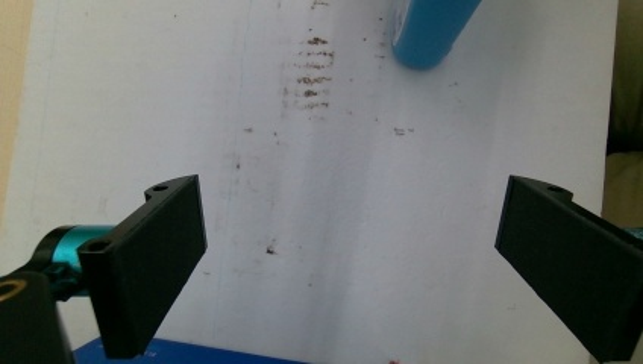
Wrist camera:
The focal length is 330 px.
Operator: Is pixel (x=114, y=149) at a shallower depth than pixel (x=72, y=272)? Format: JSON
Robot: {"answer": false}
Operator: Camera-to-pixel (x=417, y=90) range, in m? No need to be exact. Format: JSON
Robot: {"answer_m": 0.27}
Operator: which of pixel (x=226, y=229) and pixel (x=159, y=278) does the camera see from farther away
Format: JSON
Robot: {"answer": "pixel (x=226, y=229)"}
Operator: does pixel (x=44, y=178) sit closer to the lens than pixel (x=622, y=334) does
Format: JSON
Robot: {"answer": false}
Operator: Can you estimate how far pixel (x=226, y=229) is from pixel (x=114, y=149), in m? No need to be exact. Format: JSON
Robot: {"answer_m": 0.12}
